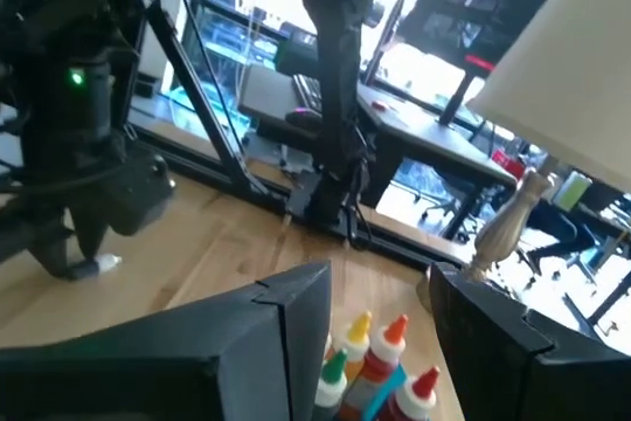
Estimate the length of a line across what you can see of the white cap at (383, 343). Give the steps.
Actual size ~ 2.7 cm
Opposite edges: (374, 336), (400, 356)
Apparent size = sqrt((400 - 374)**2 + (356 - 336)**2) = 33 px
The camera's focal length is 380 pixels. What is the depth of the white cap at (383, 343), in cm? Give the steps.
Depth = focal length * actual size / apparent size = 380 * 2.7 / 33 = 31.1 cm
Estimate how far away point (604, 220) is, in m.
2.299
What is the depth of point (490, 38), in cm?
98.5
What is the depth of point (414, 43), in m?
1.202
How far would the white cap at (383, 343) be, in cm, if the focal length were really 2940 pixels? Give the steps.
Depth = focal length * actual size / apparent size = 2940 * 2.7 / 33 = 240.5 cm
